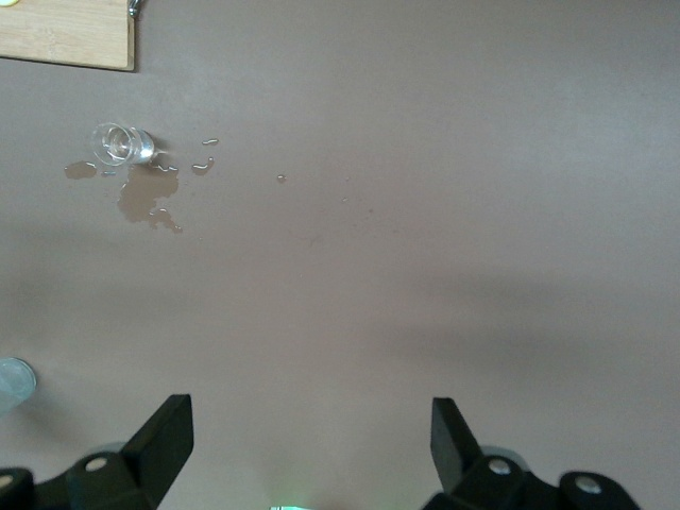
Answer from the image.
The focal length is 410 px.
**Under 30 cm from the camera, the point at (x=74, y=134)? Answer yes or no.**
No

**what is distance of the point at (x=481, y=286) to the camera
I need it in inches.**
That's 22.4 in.

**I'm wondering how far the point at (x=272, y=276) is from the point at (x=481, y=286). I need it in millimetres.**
About 290 mm apart.

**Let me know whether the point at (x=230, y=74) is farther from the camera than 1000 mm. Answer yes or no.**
No

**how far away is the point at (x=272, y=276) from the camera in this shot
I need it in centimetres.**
It's 57.0 cm away.

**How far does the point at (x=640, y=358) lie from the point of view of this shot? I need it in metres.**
0.587 m or so.

